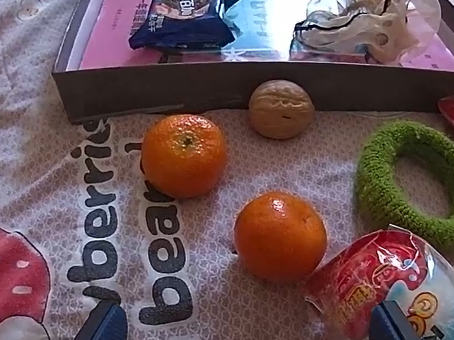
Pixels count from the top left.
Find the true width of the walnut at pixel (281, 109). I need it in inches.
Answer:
around 1.4 in
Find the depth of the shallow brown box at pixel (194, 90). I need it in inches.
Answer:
around 8.3 in
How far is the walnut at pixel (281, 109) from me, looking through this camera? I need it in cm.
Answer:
around 19.8 cm
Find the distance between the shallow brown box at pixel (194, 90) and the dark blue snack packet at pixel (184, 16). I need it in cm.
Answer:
around 6.3 cm
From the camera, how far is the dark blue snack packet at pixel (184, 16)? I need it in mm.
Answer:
around 233 mm
